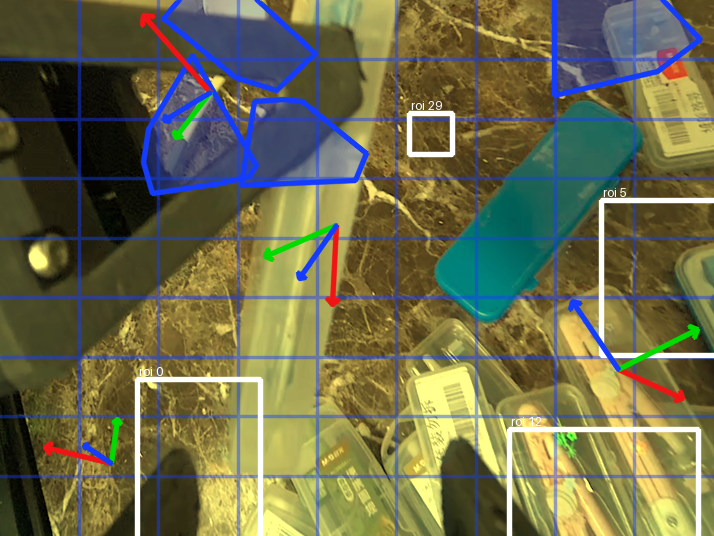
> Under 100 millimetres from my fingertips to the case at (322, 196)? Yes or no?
Yes.
